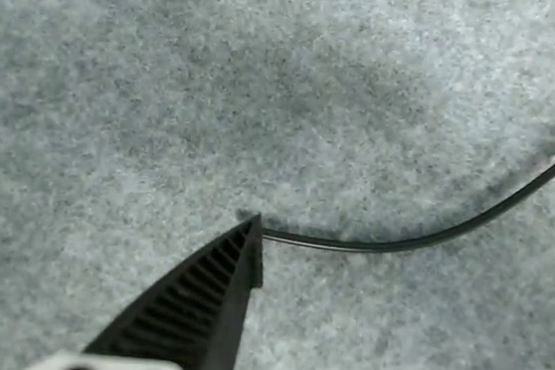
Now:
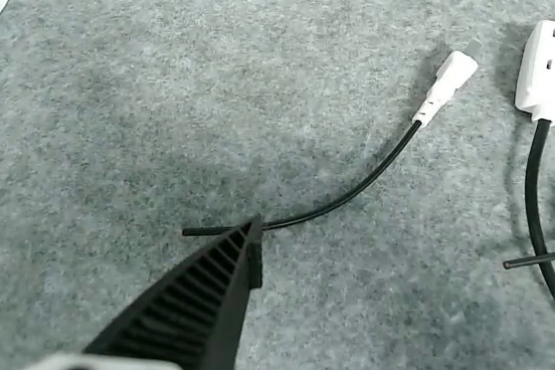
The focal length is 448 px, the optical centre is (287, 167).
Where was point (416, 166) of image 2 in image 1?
[534, 215]
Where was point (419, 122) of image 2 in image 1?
out of view
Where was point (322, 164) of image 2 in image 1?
[425, 183]
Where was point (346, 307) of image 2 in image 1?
[404, 363]
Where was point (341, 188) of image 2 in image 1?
[439, 220]
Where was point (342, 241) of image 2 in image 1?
[422, 285]
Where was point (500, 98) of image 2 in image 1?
out of view
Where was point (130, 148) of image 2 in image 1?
[197, 95]
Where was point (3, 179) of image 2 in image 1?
[33, 93]
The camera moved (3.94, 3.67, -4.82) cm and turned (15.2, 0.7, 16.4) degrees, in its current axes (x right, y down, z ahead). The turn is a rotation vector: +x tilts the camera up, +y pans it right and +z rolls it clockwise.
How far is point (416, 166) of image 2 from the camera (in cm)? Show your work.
Match in image 1: (534, 215)
Lens distortion: small
Without the rotation = (534, 215) rotated by (-15.2, -0.7, -16.4) degrees = (558, 263)
Parallax in x = 558 - 416 = 142 px
Pixels from centre = 558 - 287 = 271 px
Depth = (focal length * move right - pixels from centre * move ahead) / parallax = (448 * 3.94 - 271 * (-4.82)) / 142 = (1765.12 - (-1306.22)) / 142 = 3071.34 / 142 = 21.6 cm
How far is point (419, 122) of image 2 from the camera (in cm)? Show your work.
Match in image 1: out of view, so can't triangulate
Depth by eye ≈ 21.5 cm
